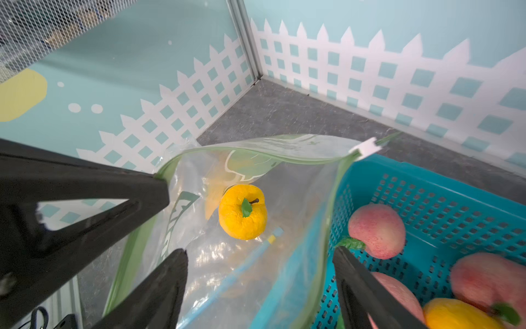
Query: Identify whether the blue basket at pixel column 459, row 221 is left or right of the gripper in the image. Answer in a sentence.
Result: With respect to the fingers, the blue basket at pixel column 459, row 221 is located on the right.
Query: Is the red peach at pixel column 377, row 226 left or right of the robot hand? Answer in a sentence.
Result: For alignment with the red peach at pixel column 377, row 226, the direction of travel is right.
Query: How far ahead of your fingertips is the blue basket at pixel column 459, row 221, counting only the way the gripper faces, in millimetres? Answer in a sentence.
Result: The forward distance from the fingertips along the gripper's pointing direction to the blue basket at pixel column 459, row 221 is 116 mm.
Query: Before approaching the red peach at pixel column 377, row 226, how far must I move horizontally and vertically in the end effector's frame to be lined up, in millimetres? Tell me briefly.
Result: The gripper should go 161 mm right and 103 mm down.
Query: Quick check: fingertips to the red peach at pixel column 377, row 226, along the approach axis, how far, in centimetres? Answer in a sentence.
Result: In the pointing direction, the distance still to close between the jaws and the red peach at pixel column 377, row 226 is 12.7 cm.
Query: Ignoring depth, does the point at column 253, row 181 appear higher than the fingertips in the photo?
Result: Yes.
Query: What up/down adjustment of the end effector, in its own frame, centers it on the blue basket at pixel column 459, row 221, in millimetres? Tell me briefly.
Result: You'd move 82 mm down.
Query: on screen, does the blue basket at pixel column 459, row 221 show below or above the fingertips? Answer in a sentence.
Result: The blue basket at pixel column 459, row 221 appears above the fingertips in the shot.
